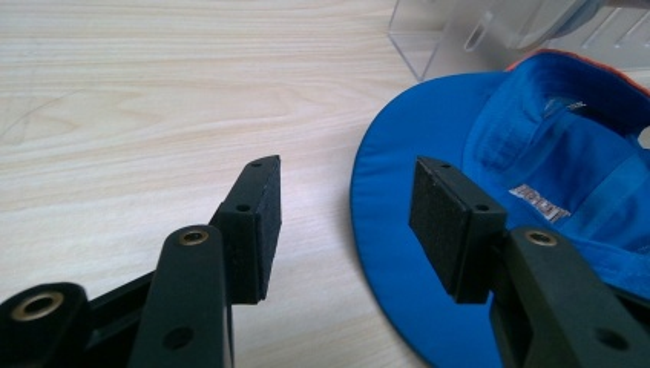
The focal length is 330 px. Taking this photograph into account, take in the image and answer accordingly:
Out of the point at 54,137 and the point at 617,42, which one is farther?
the point at 617,42

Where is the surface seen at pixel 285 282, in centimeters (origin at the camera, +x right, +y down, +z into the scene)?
(-1.7, 4.3, 14.6)

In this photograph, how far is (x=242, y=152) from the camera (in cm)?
18.3

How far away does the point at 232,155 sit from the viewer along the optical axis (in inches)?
7.10

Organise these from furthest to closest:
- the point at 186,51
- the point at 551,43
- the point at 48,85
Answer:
the point at 551,43, the point at 186,51, the point at 48,85

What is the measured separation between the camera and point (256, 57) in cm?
23.4

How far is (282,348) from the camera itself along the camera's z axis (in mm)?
130

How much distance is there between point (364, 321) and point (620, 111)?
0.233 metres

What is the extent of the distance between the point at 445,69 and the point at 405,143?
10.8 cm

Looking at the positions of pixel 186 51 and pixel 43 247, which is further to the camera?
pixel 186 51

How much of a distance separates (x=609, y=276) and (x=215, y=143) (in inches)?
8.00

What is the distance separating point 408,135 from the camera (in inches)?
6.63

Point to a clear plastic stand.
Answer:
[430, 42]

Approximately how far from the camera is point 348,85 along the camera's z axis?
23.4cm

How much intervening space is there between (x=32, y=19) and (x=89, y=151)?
0.127 metres

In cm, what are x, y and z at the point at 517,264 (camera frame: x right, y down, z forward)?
(3.8, 1.6, 6.6)

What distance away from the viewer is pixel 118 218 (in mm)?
149

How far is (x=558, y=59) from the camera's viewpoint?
0.210 m

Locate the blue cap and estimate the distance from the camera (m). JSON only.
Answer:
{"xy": [529, 190], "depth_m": 0.201}
